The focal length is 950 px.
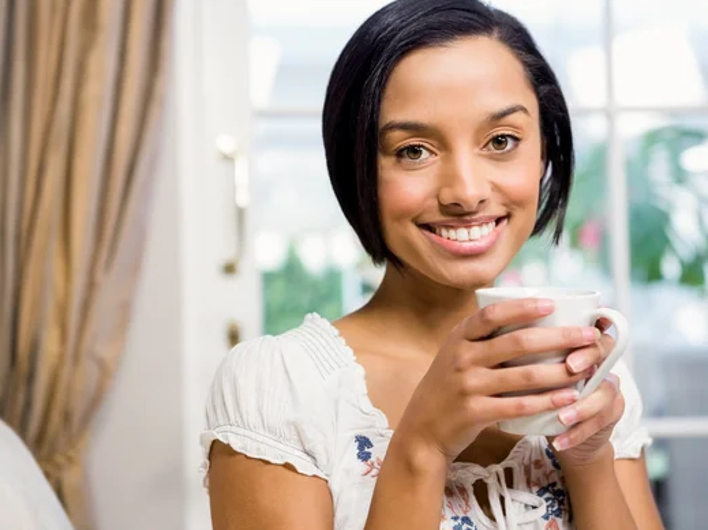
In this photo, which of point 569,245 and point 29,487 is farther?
point 569,245

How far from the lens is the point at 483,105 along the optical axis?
946 millimetres

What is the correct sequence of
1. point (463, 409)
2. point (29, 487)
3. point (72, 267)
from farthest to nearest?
point (72, 267) → point (29, 487) → point (463, 409)

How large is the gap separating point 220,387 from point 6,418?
1088mm

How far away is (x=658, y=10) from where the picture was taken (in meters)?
2.20

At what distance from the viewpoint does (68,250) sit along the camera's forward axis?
6.35 ft

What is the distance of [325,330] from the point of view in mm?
1074

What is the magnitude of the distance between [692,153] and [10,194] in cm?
151

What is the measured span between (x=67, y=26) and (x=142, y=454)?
2.95ft

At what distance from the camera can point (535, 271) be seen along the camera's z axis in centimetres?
215

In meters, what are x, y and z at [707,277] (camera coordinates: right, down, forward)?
(0.82, 0.03, 2.22)

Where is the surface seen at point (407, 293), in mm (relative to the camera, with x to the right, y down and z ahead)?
(60, 32, 1076)

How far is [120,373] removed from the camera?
2.01 meters

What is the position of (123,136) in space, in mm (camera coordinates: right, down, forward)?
(-471, -262, 1942)

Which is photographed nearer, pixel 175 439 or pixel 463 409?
pixel 463 409

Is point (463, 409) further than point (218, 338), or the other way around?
point (218, 338)

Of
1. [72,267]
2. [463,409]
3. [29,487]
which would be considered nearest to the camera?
[463,409]

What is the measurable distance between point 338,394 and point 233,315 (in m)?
1.15

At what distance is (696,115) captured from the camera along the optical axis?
220cm

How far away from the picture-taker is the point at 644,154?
2.18 metres

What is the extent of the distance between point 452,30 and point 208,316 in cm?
126

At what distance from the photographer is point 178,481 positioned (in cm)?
202

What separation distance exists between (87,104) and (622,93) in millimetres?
1178
